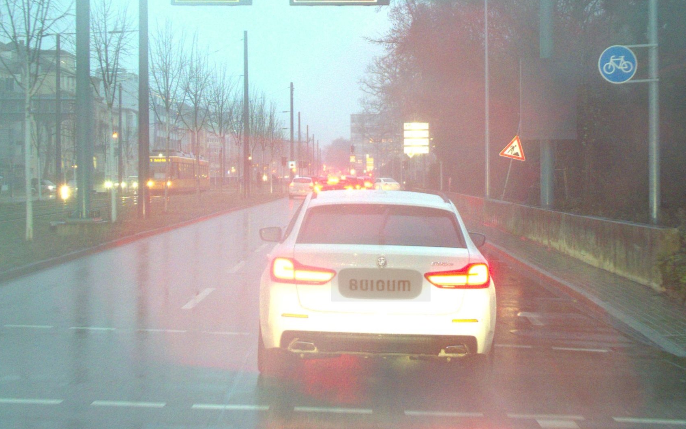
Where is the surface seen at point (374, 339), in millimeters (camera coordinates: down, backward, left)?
(863, -9636, -220)

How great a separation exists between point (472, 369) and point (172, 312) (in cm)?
213

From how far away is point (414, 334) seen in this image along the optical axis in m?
9.66

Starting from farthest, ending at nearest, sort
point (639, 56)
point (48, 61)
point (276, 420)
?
point (48, 61), point (639, 56), point (276, 420)

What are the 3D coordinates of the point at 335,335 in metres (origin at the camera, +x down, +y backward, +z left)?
(0.83, -9.68, 0.06)

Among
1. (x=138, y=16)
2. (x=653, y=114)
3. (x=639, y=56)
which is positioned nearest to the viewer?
(x=639, y=56)

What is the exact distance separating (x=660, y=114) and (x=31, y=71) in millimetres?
12416

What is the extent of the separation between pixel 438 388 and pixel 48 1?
20344mm

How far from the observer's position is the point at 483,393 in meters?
9.66

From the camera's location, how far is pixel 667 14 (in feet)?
70.9

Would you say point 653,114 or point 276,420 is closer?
point 276,420

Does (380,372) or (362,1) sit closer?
(380,372)

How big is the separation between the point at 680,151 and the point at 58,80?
12481mm

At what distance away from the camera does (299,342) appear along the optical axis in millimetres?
9711

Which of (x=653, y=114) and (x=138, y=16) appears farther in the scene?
(x=138, y=16)

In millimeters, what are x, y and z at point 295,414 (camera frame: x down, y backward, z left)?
(1372, -9598, 325)

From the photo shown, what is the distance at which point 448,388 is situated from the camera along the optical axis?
9701mm

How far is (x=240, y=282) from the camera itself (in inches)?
382

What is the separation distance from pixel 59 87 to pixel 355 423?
24.1 metres

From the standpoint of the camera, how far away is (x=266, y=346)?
9731 mm

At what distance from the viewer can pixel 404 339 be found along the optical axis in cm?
965

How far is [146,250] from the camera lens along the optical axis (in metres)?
32.8

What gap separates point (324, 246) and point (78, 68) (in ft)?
77.7
